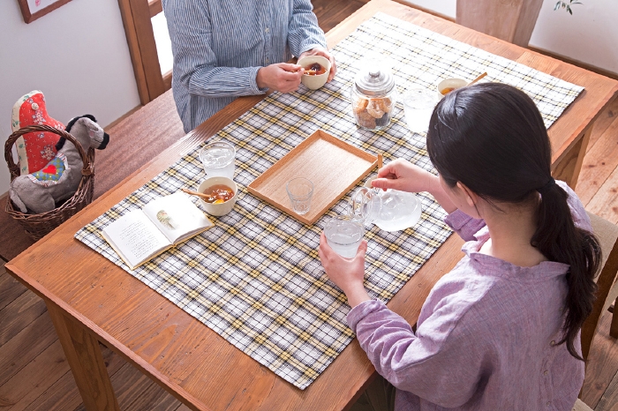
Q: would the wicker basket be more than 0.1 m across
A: yes
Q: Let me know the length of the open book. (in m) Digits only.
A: 0.22
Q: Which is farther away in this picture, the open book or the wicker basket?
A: wicker basket
